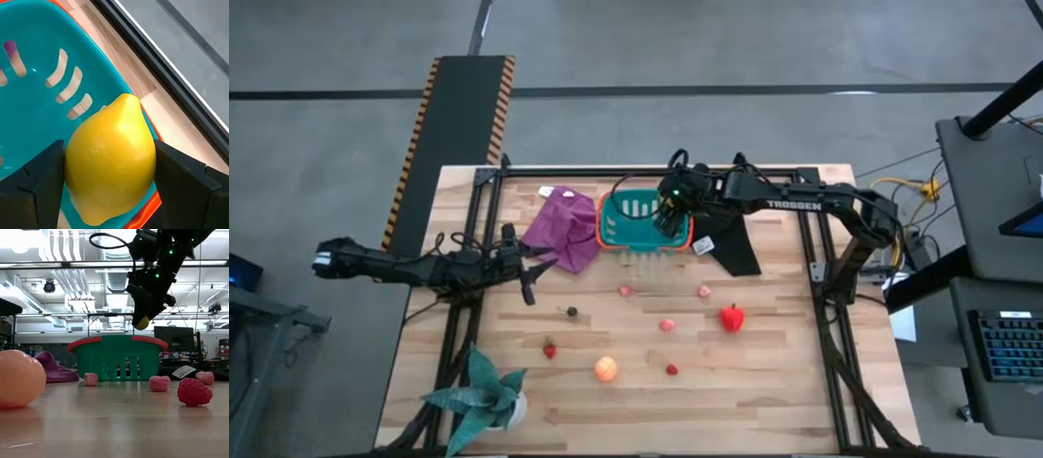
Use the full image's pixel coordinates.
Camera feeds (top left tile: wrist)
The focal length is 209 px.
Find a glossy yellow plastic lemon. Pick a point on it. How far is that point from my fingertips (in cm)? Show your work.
Where the fingertips would meet: at (113, 149), depth ≈ 10.9 cm
Glossy yellow plastic lemon: at (109, 158), depth ≈ 8.4 cm
Ahead = object depth - fingertip depth = 8.4 - 10.9 = -2.5 cm
Right of the fingertips ≈ -0.4 cm
Down from the fingertips ≈ 0.0 cm
Distance = sqrt(ahead^2 + right^2 + down^2) = sqrt((-2.5)^2 + (-0.4)^2 + 0.0^2) = 2.5 cm
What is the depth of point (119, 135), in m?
0.087
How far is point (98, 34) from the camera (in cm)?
32.0
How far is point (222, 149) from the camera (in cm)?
27.6
